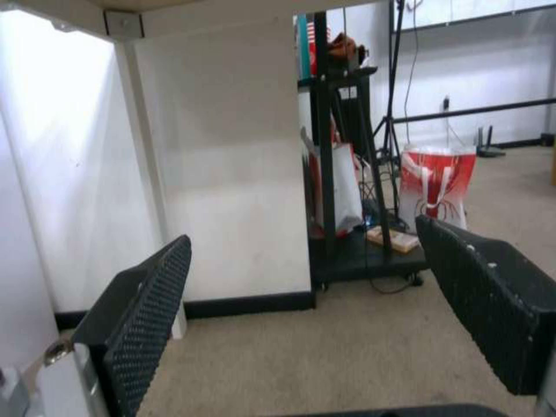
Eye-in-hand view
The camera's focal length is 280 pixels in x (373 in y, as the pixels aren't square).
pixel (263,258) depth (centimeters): 95.5
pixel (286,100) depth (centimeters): 83.8
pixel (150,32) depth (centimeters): 69.9
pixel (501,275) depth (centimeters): 8.2
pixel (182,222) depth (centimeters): 93.7
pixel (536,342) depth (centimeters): 7.2
